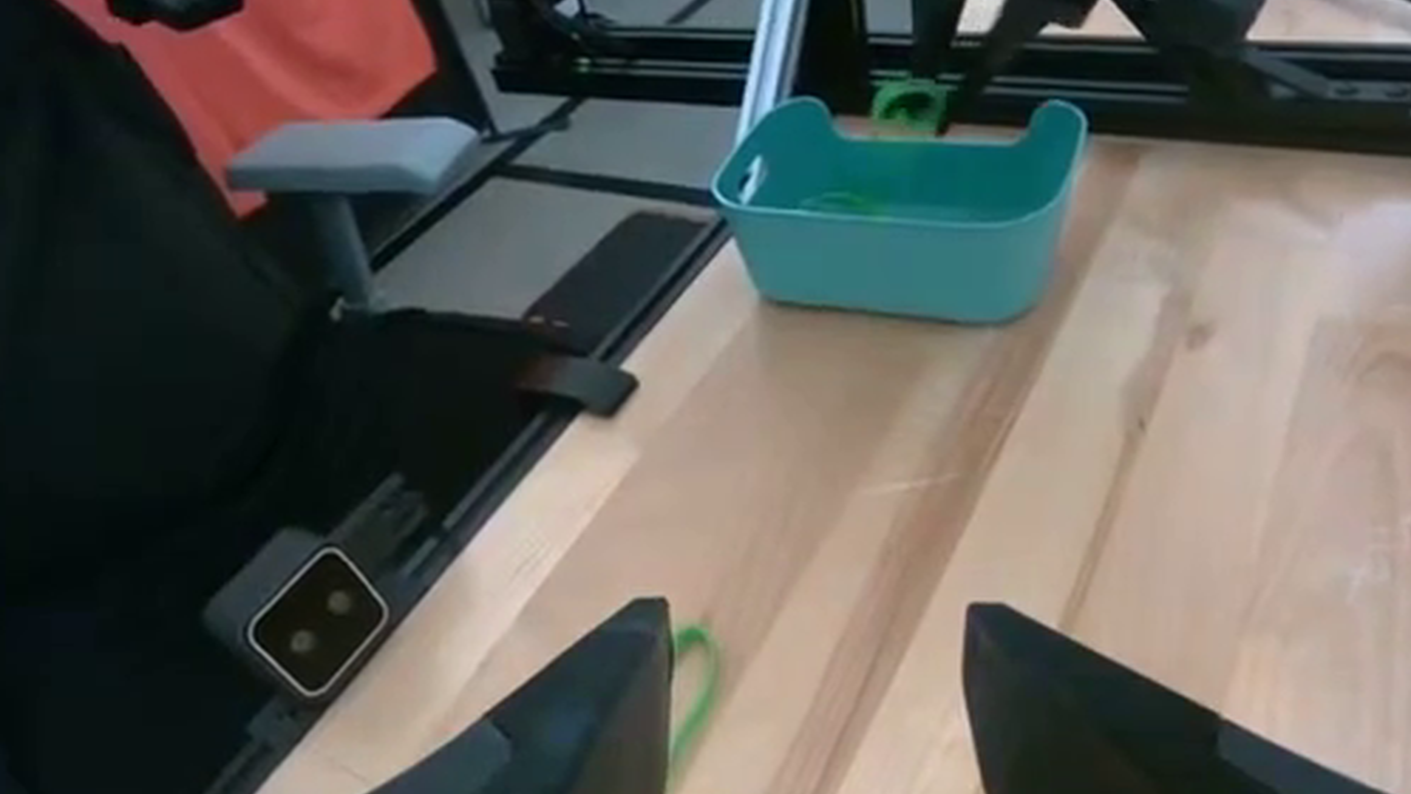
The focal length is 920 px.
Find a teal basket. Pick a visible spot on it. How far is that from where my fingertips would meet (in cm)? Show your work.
Where the fingertips would meet: pixel (822, 642), depth ≈ 10.9 cm
Teal basket: pixel (885, 225), depth ≈ 37.3 cm
Forward = object depth - fingertip depth = 37.3 - 10.9 = 26.4 cm
Right of the fingertips ≈ 5.2 cm
Down from the fingertips ≈ -12.5 cm
Straight-line distance = sqrt(forward^2 + right^2 + down^2) = sqrt(26.4^2 + 5.2^2 + (-12.5)^2) = 29.7 cm
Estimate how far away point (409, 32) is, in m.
2.061
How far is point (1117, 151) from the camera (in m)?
0.482
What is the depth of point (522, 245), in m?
2.079
